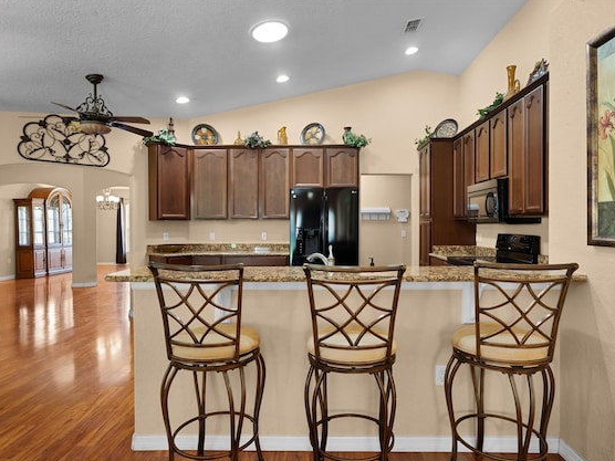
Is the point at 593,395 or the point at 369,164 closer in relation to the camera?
the point at 593,395

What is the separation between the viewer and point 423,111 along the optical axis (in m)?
5.41

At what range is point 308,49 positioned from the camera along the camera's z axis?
3.90m

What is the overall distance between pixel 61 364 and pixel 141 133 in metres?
2.36

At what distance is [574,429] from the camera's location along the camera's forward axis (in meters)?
1.97

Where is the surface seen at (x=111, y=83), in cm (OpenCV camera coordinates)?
(-202, -151, 394)

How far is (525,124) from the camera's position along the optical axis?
284 centimetres

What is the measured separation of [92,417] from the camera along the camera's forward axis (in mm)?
2570

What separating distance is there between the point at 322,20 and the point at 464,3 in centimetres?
138

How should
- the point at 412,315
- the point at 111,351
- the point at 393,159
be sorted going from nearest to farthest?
1. the point at 412,315
2. the point at 111,351
3. the point at 393,159

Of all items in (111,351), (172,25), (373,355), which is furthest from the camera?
(111,351)

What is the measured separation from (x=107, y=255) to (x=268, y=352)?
37.7 ft

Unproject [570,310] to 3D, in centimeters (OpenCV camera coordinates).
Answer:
(145, 44, 201)

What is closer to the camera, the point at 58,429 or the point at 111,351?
the point at 58,429

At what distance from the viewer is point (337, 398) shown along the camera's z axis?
214cm

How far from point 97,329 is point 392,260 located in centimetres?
450

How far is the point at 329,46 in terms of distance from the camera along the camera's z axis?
12.9 ft

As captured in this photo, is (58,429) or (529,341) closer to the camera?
(529,341)

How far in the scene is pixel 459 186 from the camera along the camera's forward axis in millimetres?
4342

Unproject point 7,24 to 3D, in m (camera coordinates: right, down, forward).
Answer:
(-2.15, -1.48, 2.77)

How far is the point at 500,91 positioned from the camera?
4111 millimetres

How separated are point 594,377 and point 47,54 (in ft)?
14.7

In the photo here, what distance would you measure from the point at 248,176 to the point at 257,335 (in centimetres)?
366
